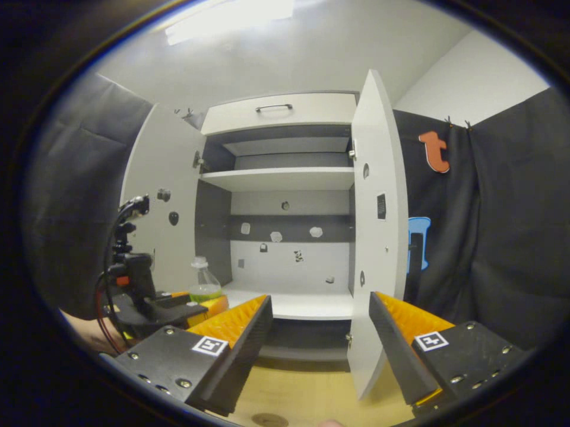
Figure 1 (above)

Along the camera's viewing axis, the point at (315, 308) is 23.1 inches out.
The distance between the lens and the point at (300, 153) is 32.8 inches.
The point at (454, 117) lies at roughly 33.2 inches from the camera.
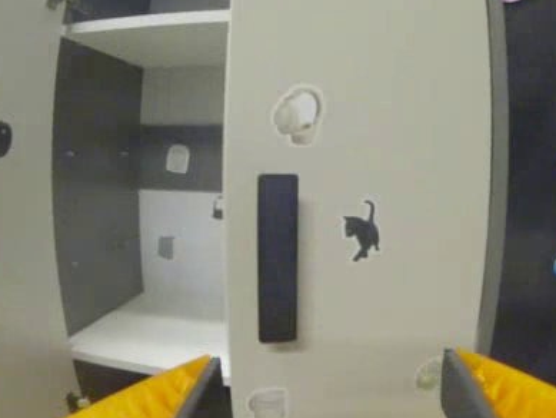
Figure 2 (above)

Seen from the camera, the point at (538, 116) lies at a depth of 29.3 inches.
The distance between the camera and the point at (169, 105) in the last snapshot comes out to 33.0 inches.
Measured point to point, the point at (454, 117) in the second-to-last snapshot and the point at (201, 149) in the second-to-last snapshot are 66.4 inches apart.
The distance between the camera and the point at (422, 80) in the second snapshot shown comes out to 14.9 inches.
